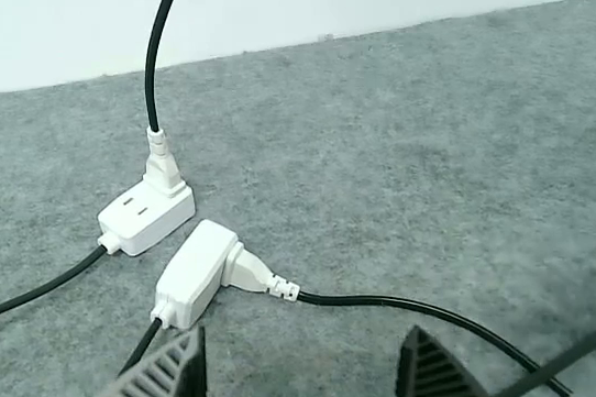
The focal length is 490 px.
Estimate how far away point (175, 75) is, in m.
0.413
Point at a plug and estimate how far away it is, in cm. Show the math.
Pixel: (156, 206)
Edge pixels: (130, 188), (186, 220)
Size in the image = √((186 − 130)² + (220 − 188)²) = 64 px
Real size ≈ 3.6 cm
Depth = focal length × real size ÷ size in the image = 490 × 3.6 ÷ 64 = 27.6 cm
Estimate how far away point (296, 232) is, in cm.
28.0
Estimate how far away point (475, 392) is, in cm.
9.3
